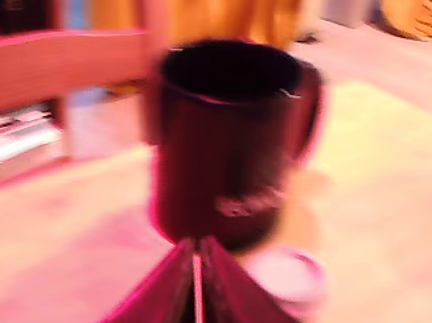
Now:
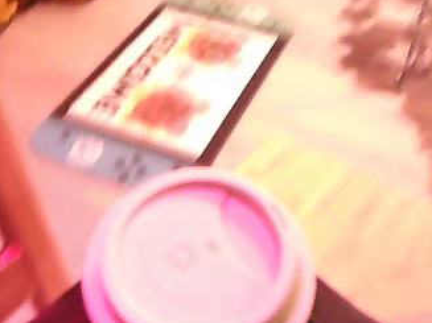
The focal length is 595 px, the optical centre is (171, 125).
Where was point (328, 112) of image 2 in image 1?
out of view
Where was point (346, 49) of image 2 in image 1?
out of view
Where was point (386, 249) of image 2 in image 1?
[417, 139]
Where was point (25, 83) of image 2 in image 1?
hidden
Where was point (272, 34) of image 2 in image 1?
hidden
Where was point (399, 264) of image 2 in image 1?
[423, 146]
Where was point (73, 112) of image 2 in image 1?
hidden
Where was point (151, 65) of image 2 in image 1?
hidden
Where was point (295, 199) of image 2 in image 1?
[361, 106]
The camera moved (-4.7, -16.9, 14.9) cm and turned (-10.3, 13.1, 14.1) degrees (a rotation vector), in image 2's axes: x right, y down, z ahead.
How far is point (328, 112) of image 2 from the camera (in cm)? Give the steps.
Same point in image 1: out of view, so can't triangulate
Depth ≈ 155.0 cm
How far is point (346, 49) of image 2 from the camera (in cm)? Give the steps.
Same point in image 1: out of view, so can't triangulate
Depth ≈ 177.9 cm
